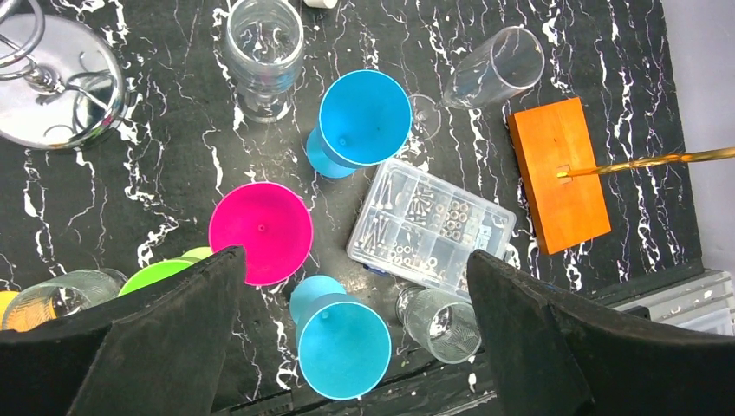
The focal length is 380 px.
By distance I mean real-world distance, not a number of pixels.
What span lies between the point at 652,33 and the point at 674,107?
130 millimetres

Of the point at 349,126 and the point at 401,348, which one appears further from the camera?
the point at 401,348

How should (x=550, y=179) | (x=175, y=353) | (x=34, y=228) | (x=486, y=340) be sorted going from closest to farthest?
(x=175, y=353), (x=486, y=340), (x=34, y=228), (x=550, y=179)

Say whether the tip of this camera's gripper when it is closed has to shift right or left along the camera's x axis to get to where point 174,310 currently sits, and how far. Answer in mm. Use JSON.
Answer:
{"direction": "left", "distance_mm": 44}

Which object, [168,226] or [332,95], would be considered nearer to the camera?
[332,95]

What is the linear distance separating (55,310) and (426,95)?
0.517m

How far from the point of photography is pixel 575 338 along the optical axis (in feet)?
0.249

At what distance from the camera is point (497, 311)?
118 millimetres

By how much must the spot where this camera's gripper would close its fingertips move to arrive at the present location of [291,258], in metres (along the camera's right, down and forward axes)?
(-0.057, 0.022, 0.171)

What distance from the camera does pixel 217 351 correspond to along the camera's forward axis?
0.122 m

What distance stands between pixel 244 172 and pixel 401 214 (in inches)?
7.88

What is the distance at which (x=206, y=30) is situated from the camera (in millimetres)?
447

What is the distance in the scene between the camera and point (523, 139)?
534mm

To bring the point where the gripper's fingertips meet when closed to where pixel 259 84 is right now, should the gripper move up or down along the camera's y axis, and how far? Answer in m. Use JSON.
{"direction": "up", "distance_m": 0.128}

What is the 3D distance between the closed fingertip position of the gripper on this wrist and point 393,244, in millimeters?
319

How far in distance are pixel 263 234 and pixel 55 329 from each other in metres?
0.276

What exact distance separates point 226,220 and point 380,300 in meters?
0.261

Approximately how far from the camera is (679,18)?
624 mm

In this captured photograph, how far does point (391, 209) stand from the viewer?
1.530ft

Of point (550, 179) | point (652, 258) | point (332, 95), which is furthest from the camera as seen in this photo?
point (652, 258)

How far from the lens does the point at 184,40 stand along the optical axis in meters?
0.441

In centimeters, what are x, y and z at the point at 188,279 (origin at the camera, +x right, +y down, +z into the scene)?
(-4.9, 1.9, 10.5)

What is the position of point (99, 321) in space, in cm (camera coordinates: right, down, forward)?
(-5.3, 2.2, 7.5)

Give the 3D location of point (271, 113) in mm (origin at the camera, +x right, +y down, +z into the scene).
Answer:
(-111, -123, 466)

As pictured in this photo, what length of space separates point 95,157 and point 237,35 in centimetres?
24.9

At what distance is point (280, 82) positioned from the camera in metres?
0.327

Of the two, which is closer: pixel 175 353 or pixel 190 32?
pixel 175 353
